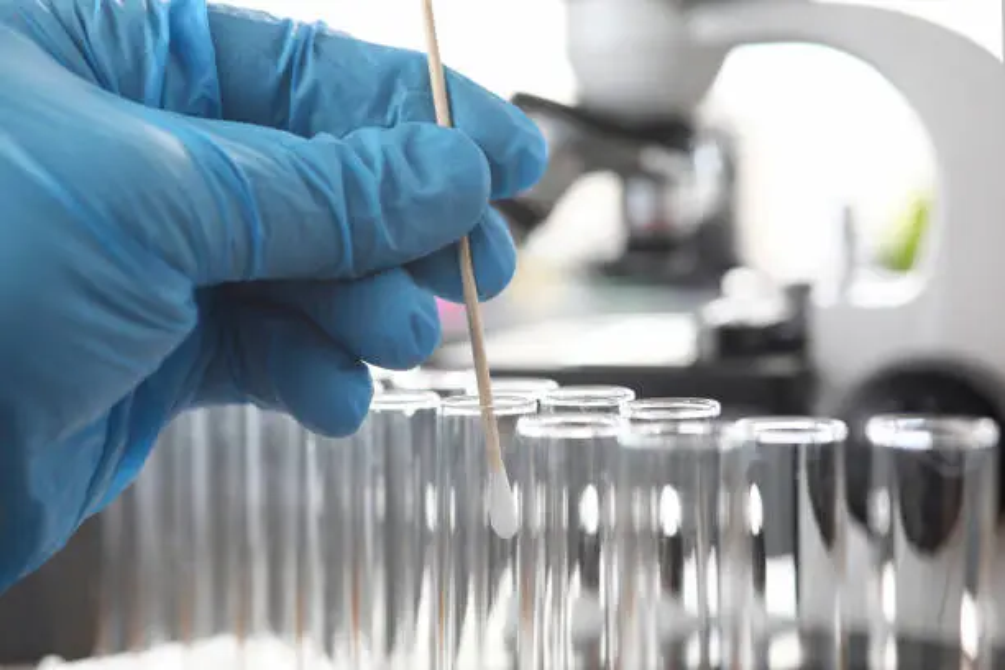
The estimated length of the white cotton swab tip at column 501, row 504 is 1.1cm.
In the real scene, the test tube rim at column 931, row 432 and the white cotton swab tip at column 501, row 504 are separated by 6.7cm, point to point.
